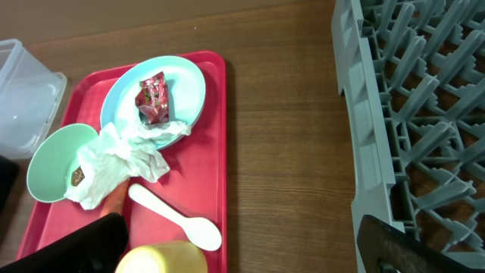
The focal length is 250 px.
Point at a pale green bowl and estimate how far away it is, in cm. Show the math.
Pixel: (53, 166)
Endpoints: (37, 198), (77, 123)
Size in pixels = √((77 − 37)² + (198 − 123)²) = 85 px
Physical size ≈ 11.8 cm
Depth = focal length × physical size / size in pixels = 250 × 11.8 / 85 = 34.7 cm
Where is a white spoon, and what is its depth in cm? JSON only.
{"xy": [201, 230], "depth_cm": 29.8}
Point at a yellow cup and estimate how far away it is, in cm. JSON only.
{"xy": [172, 257], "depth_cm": 23.7}
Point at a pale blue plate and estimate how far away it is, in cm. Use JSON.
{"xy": [186, 83], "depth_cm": 41.0}
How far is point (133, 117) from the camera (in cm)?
40.5
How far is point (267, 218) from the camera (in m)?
0.301
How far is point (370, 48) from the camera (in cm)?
36.1
